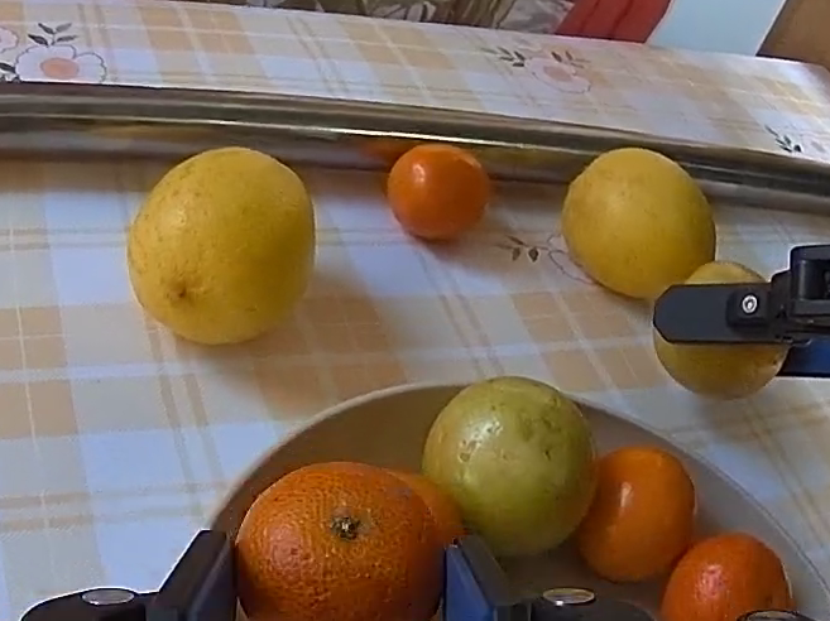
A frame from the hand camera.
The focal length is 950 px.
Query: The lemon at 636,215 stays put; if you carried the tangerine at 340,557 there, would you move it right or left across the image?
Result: right
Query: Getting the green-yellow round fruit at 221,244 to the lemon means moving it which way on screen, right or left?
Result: right
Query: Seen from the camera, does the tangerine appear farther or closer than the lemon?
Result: closer
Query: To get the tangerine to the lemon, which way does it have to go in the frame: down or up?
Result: up
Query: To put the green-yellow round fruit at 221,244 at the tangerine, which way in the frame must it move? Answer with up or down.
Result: down
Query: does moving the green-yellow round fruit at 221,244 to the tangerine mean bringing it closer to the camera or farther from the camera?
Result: closer
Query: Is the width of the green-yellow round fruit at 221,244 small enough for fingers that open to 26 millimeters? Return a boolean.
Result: false
